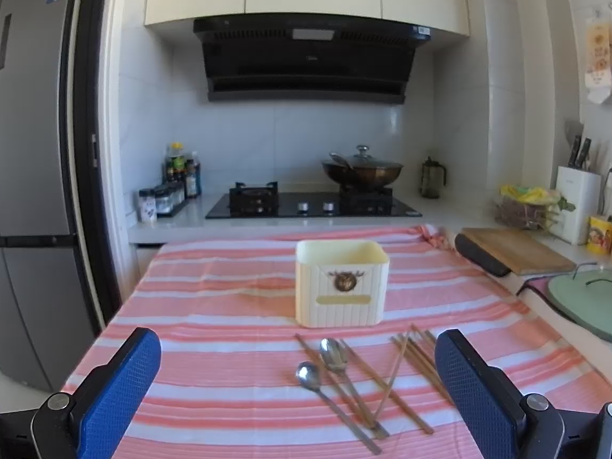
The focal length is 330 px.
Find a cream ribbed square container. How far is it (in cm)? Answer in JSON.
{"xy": [341, 278], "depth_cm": 54.6}
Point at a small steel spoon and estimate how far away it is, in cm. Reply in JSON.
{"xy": [308, 379], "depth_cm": 43.3}
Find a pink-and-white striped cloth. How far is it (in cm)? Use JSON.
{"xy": [226, 436], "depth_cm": 33.9}
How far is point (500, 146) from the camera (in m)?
1.036
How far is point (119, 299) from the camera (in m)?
0.966
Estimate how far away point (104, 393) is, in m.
0.071
